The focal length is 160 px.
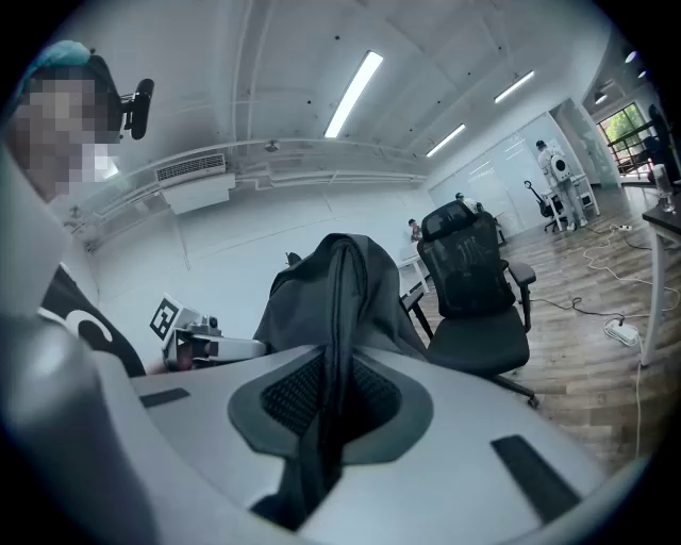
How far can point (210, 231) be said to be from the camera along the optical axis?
2.086m

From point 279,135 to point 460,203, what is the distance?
2999 mm

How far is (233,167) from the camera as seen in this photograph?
188.0 cm

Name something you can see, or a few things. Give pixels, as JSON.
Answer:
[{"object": "bag", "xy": [319, 298]}]

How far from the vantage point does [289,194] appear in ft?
9.265

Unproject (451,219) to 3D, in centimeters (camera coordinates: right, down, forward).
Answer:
(70.6, -31.0, 88.8)

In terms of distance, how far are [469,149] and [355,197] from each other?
12.211 ft

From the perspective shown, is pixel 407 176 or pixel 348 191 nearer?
pixel 348 191

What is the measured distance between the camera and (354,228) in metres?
3.264

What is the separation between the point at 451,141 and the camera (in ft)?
11.314

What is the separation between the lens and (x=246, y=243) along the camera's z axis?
2304 millimetres

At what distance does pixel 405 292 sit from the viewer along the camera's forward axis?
10.992 feet

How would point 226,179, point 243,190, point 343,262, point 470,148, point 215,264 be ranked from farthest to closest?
1. point 470,148
2. point 243,190
3. point 215,264
4. point 226,179
5. point 343,262

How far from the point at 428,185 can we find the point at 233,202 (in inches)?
218.17

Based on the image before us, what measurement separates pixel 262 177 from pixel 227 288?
174.3 cm

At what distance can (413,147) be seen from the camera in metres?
3.845

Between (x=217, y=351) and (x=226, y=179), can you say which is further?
(x=226, y=179)

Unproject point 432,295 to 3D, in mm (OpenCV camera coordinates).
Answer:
(1749, 514, 2814)
